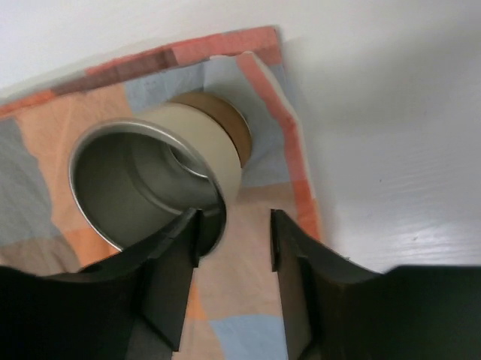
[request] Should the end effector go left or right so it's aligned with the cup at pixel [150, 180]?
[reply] Left.
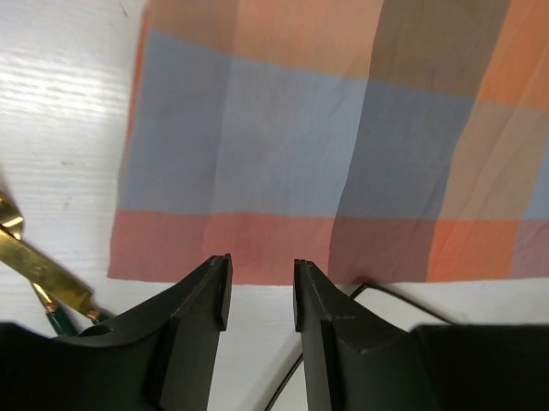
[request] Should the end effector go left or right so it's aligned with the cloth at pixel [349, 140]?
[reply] Right.
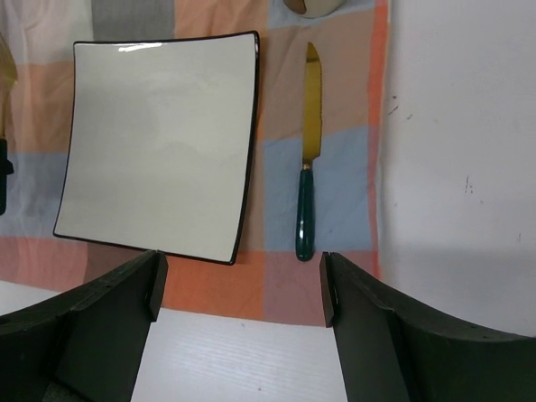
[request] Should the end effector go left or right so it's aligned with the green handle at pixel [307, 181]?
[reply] Right.
